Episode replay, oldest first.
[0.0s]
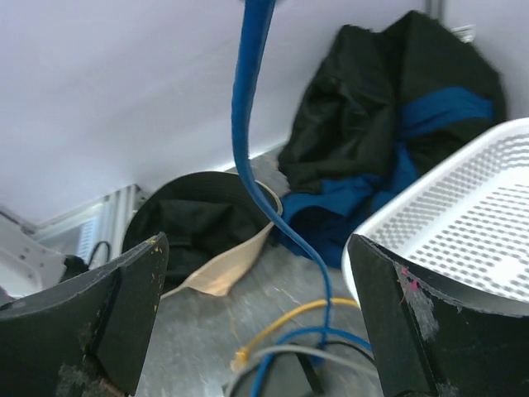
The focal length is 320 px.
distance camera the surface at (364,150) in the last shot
47.1cm
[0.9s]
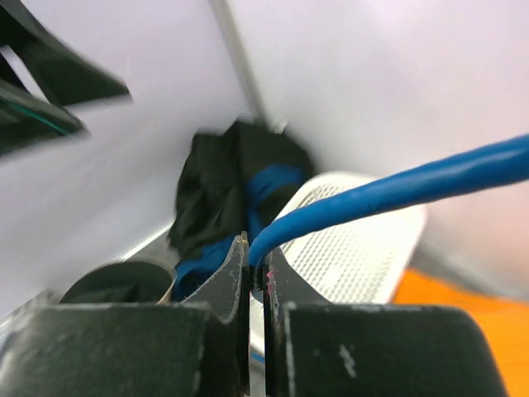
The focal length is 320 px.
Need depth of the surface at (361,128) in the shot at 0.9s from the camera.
58.2cm
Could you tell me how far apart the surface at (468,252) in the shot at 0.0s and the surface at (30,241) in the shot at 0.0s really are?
56.5cm
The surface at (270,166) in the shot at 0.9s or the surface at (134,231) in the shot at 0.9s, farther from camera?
the surface at (134,231) in the shot at 0.9s
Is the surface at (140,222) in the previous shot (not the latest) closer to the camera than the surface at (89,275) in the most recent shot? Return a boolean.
true
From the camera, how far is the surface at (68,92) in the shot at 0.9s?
25.9cm
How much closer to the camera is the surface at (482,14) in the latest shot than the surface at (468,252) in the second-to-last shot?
9.9cm
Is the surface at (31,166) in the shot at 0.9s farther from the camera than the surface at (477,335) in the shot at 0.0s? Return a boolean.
true
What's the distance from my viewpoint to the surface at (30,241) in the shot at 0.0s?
41.1cm
